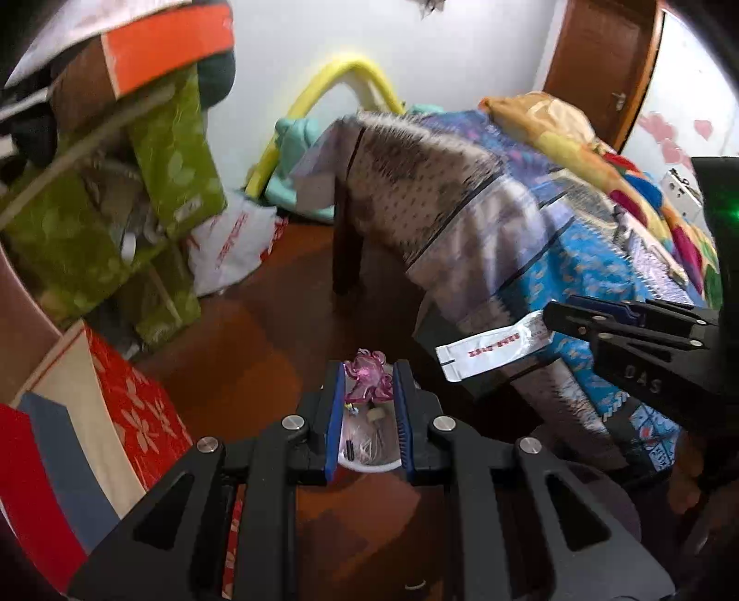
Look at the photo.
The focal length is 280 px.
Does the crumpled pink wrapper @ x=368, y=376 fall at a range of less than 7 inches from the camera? yes
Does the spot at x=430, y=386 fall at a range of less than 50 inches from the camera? yes
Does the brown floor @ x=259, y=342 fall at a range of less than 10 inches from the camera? no
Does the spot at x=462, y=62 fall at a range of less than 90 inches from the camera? yes
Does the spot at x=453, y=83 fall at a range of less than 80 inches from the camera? yes
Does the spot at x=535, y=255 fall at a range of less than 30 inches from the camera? yes
